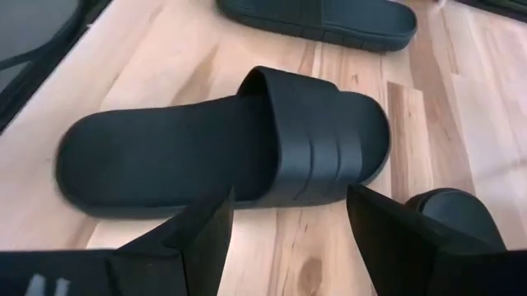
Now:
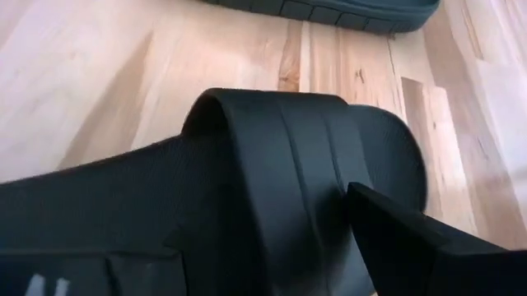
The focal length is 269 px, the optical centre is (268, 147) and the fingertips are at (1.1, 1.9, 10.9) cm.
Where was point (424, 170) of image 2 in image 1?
[389, 134]
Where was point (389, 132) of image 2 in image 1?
[368, 109]
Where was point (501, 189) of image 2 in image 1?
[458, 163]
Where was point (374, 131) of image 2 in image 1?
[358, 108]
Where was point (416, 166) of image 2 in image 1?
[384, 131]
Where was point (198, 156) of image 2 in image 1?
[246, 106]
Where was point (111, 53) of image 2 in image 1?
[194, 54]
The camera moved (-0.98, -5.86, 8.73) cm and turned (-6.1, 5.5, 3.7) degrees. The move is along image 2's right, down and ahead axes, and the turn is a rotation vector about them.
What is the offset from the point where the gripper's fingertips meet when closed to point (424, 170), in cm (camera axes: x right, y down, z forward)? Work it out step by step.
Match in image 1: (389, 134)
Lens distortion: small
Without the rotation = (389, 134) rotated by (6.1, -5.5, -3.7) degrees = (358, 99)
Shift in y = 99 - 170 = -71 px
Pixels from centre = 99 - 147 = -48 px
Depth = (focal length · move down - pixels from centre · move ahead) / shift = (269 · (-5.86) - (-48) · 8.73) / (-71) = (-1576.34 - (-419.04)) / (-71) = -1157.3 / (-71) = 16.3 cm
Right of the camera = (x - centre x) · depth / focal length = (424 - 268) · 16.3 / 269 = 9.5 cm
Down from the camera = (y - centre y) · depth / focal length = (170 - 147) · 16.3 / 269 = 1.4 cm
From the fingertips = (right, down, depth) - fingertips = (9.5, 1.4, 16.3) - (1.1, 1.9, 10.9) = (8.4, -0.5, 5.4) cm
Between the fingers? no
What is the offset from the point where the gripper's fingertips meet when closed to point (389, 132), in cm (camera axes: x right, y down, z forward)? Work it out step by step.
Match in image 1: (368, 109)
Lens distortion: small
Without the rotation = (368, 109) rotated by (6.1, -5.5, -3.7) degrees = (338, 75)
Shift in y = 75 - 132 = -57 px
Pixels from centre = 75 - 147 = -72 px
Depth = (focal length · move down - pixels from centre · move ahead) / shift = (269 · (-5.86) - (-72) · 8.73) / (-57) = (-1576.34 - (-628.56)) / (-57) = -947.78 / (-57) = 16.6 cm
Right of the camera = (x - centre x) · depth / focal length = (389 - 268) · 16.6 / 269 = 7.5 cm
Down from the camera = (y - centre y) · depth / focal length = (132 - 147) · 16.6 / 269 = -0.9 cm
From the fingertips = (right, down, depth) - fingertips = (7.5, -0.9, 16.6) - (1.1, 1.9, 10.9) = (6.4, -2.8, 5.7) cm
Between the fingers? no
